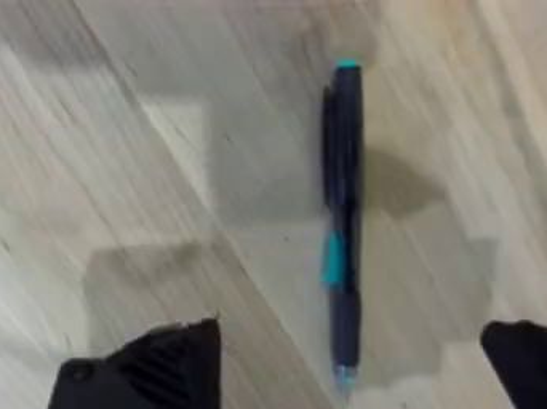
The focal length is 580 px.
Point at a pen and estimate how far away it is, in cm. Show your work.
Pixel: (343, 95)
Edge pixels: (342, 59), (342, 387)
Size in the image = 387 - 59 = 328 px
Physical size ~ 14.3 cm
Depth = focal length * physical size / size in the image = 580 * 14.3 / 328 = 25.3 cm
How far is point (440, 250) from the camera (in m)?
0.264
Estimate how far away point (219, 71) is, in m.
0.230
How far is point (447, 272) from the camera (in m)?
0.267
